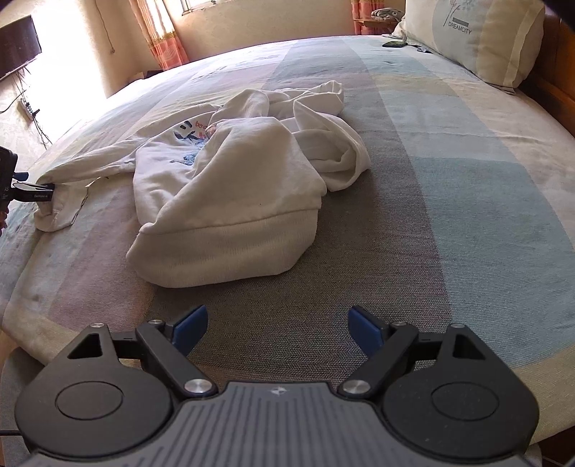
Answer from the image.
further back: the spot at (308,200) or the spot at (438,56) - the spot at (438,56)
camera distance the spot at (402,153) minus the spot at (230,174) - 0.08 m
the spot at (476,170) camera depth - 0.23 m
